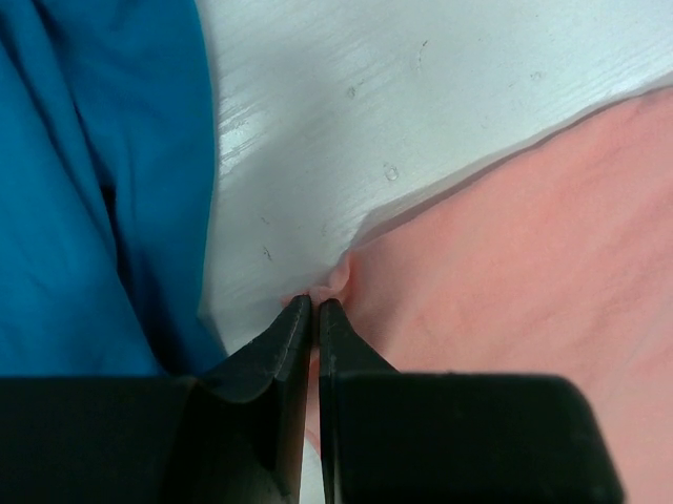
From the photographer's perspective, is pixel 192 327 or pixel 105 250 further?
pixel 192 327

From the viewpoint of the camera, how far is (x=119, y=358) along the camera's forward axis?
0.114 meters

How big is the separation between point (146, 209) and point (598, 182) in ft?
0.495

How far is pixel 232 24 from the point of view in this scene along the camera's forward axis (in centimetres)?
11.8

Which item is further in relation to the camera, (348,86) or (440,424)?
(348,86)

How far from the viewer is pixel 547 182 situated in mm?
143

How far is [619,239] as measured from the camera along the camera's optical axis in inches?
6.03

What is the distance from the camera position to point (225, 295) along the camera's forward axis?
147 millimetres

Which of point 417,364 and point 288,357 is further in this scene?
point 417,364

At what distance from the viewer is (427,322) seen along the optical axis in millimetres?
156

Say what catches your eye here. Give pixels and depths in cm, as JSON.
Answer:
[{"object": "pink cloth", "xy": [526, 231], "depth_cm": 14.8}]

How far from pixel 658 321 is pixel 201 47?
0.199 meters

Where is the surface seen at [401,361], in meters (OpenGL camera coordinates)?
(0.027, -0.040, -0.160)

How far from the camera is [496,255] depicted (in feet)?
0.494

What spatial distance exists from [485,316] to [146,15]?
0.485ft

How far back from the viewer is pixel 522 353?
16.7 cm

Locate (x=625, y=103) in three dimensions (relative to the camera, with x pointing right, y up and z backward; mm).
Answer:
(97, 52, -135)

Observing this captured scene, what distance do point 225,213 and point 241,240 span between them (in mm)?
11
